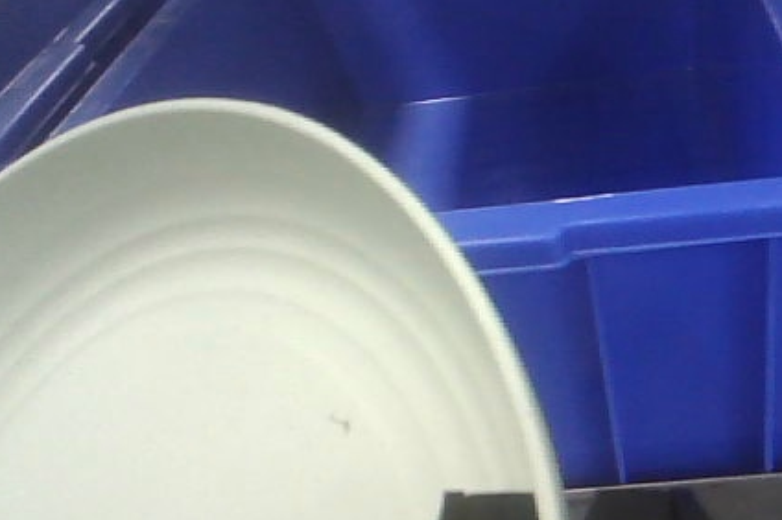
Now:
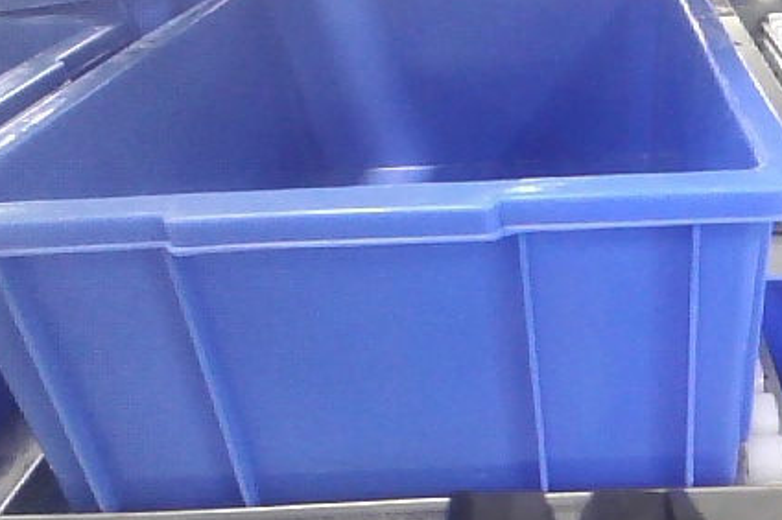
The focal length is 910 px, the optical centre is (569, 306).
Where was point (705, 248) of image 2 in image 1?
[781, 256]
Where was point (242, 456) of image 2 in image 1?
hidden
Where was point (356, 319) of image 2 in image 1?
hidden
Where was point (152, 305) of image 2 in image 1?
hidden
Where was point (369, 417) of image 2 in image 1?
hidden
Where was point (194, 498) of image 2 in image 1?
hidden
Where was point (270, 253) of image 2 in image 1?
hidden
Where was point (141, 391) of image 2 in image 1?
hidden
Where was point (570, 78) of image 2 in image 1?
out of view
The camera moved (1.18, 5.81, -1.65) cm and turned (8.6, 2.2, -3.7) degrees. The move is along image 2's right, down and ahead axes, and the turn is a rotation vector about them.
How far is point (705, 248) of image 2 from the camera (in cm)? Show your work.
In image 1: (781, 256)
Lens distortion: small
With the camera's turn undone = (781, 256) rotated by (-8.6, -2.2, 3.7) degrees = (744, 405)
Parallax in y = 405 - 248 = 157 px
Pixels from centre = 405 - 306 = 99 px
Depth = (focal length · move down - pixels from centre · move ahead) / parallax = (910 · 5.81 - 99 · (-1.65)) / 157 = (5287.1 - (-163.35)) / 157 = 5450.45 / 157 = 34.7 cm
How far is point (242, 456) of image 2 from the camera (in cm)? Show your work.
In image 1: hidden, so can't triangulate
Depth by eye ≈ 40.1 cm
